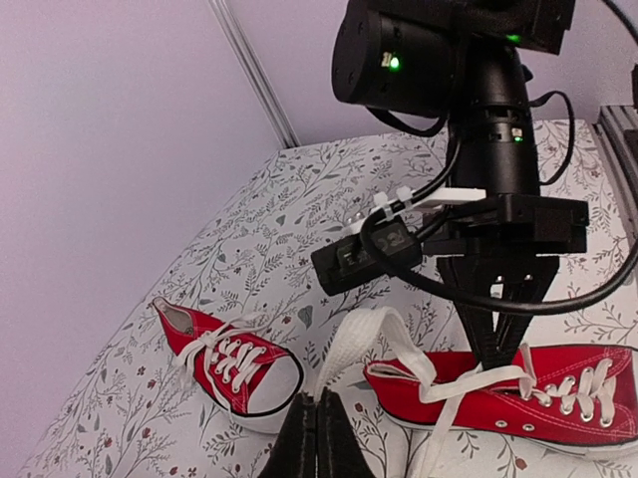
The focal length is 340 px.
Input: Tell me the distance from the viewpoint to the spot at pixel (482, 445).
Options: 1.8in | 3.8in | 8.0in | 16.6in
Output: 8.0in
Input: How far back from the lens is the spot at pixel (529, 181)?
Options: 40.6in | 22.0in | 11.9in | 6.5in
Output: 6.5in
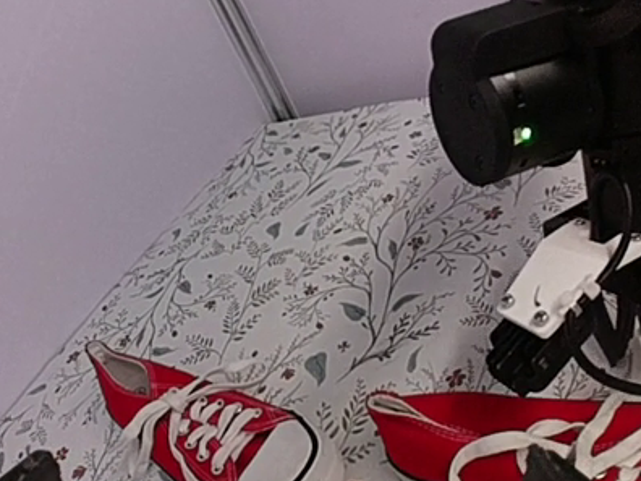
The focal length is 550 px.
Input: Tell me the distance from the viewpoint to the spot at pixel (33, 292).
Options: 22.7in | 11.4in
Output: 22.7in
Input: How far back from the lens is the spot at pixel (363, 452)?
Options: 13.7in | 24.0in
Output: 13.7in
